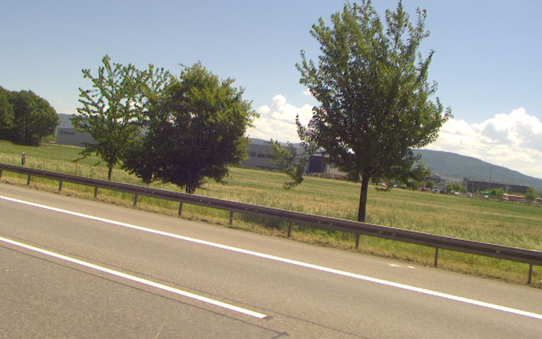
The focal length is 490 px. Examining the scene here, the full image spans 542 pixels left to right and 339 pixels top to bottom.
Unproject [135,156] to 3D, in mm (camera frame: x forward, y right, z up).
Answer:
(23252, -6599, 632)

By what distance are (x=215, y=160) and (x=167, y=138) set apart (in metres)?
2.67

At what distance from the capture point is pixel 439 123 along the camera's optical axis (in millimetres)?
17740

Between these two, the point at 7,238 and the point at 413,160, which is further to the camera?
the point at 413,160

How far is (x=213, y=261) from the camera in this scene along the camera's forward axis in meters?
8.34

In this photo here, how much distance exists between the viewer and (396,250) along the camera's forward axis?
14.3m

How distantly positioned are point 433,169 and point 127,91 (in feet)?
49.5

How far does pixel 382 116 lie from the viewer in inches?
715

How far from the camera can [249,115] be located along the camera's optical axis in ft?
72.5

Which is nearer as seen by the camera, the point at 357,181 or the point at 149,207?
the point at 149,207

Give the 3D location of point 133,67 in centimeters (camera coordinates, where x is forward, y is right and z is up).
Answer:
(2438, -702, 502)

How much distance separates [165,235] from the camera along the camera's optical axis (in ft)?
35.2

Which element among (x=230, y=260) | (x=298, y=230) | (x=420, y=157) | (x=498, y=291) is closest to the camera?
(x=230, y=260)

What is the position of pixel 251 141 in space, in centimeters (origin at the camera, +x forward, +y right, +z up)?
(2398, -99, 133)

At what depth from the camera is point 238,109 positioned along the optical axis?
22.1 meters

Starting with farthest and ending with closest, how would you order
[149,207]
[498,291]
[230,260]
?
[149,207] > [498,291] > [230,260]

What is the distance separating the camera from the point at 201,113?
833 inches

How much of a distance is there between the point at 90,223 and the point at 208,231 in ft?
10.0

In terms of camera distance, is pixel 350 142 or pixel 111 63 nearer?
pixel 350 142

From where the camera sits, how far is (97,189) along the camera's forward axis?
65.9 feet

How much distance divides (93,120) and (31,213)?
47.2 feet

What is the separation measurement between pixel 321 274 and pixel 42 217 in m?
6.51

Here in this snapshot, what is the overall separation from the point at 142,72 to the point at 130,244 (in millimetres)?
16952
